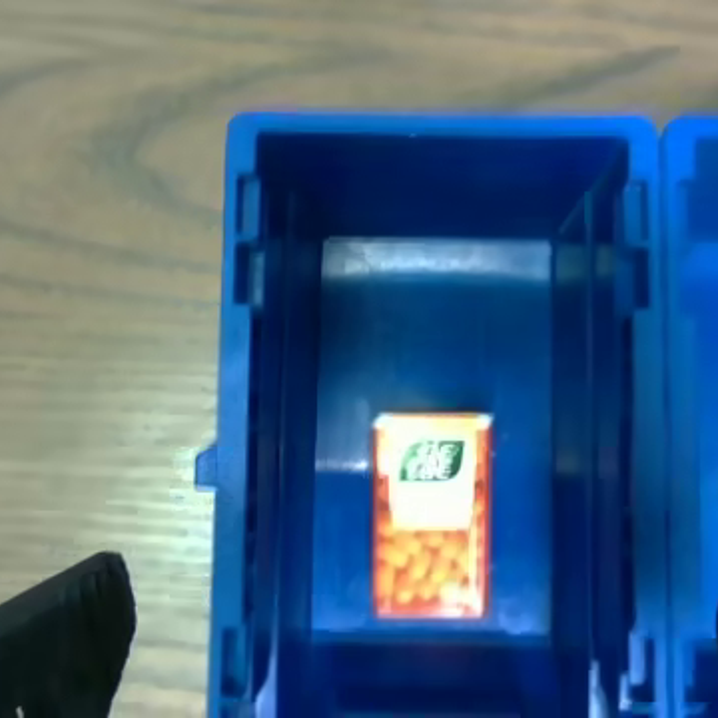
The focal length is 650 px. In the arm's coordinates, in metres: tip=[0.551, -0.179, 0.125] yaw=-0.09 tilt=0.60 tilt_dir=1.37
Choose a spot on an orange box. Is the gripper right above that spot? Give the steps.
Orange box: at (431, 447)
Going straight down, the gripper lands at: (407, 521)
Error right in the image ≈ 0.007 m
Error up in the image ≈ 0.022 m
Image right, in the arm's axes = (cos(yaw), sin(yaw)) = (cos(-0.09), sin(-0.09)) = (0.996, -0.090)
Image up, in the arm's axes = (-sin(yaw), cos(yaw)) = (0.090, 0.996)
Move = error right × image right + error up × image up = 0.007 × (0.996, -0.090) + 0.022 × (0.090, 0.996) = (0.009, 0.021) m
Goal = tip + move = (0.551, -0.179) + (0.009, 0.021) = (0.560, -0.158) m
Distance to move = √(0.009² + 0.021²) = 0.023 m
Lined up (within 0.02 m)? 0.023 ≥ 0.02, so no
